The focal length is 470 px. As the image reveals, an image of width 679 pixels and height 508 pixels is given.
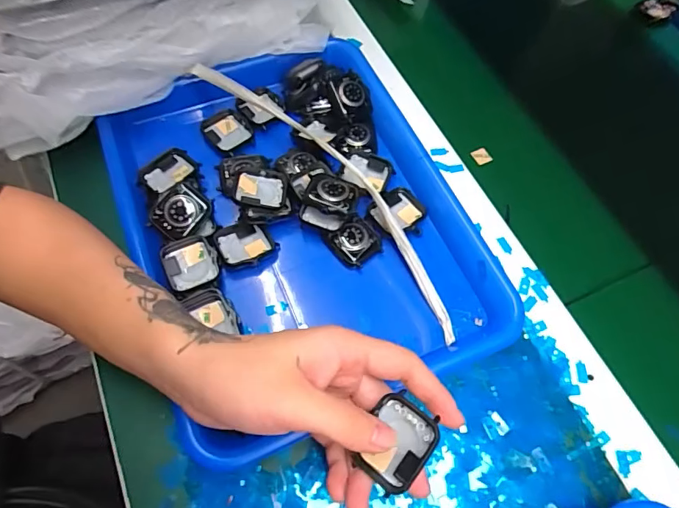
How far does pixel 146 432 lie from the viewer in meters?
0.32

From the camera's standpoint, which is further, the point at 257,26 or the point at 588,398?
the point at 257,26

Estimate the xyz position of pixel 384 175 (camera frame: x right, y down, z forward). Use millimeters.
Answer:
(40, -69, 410)

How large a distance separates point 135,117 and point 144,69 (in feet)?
0.14

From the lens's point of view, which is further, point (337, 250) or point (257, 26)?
point (257, 26)

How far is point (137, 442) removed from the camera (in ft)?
1.03

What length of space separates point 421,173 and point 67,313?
281mm

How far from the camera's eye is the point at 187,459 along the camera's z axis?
0.31 meters

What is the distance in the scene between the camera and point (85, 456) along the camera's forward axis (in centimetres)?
43.1

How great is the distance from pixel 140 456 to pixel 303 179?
0.783 ft

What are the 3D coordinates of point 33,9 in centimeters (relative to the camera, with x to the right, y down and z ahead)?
(-20.8, -16.6, 31.6)

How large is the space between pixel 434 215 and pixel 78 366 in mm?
892

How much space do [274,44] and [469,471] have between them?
0.39 m

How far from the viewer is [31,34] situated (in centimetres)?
32.8

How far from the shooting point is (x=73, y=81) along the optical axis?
0.36m

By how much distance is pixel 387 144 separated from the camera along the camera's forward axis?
423 millimetres

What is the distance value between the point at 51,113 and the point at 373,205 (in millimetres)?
257

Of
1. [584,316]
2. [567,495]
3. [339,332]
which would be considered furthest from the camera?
[584,316]

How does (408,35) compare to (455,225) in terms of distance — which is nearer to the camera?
(455,225)

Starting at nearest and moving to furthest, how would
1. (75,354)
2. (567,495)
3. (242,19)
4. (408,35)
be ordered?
(567,495) → (242,19) → (408,35) → (75,354)

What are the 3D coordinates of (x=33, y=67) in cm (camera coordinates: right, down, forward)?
(-22.5, -13.7, 34.2)

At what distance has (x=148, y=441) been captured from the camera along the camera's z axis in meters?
0.32

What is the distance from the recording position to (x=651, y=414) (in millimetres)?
336
